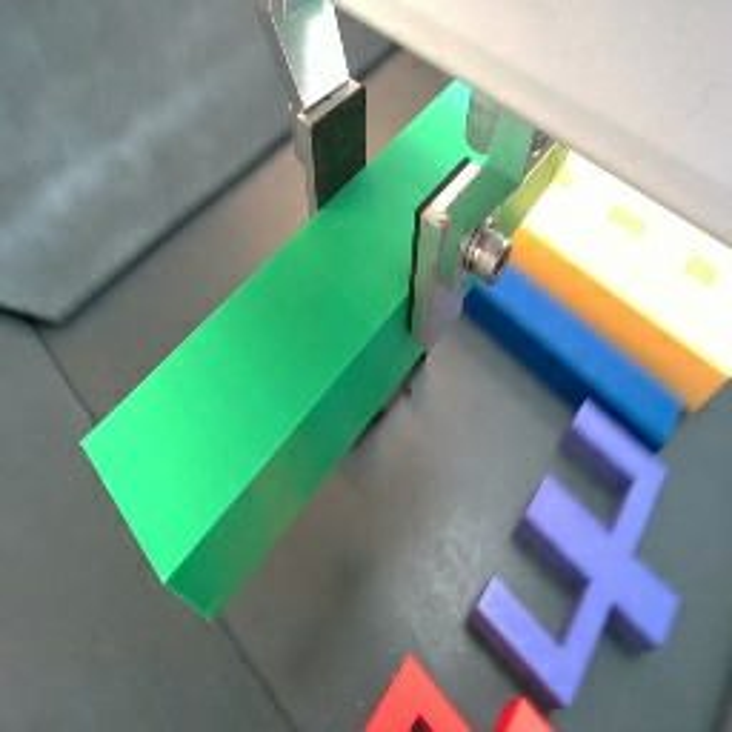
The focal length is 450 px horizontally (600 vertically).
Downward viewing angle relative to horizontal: 58°
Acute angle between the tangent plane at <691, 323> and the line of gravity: 90°
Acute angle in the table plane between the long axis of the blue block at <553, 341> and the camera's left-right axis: 41°
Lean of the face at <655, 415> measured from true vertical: 89°
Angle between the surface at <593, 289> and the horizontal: 88°
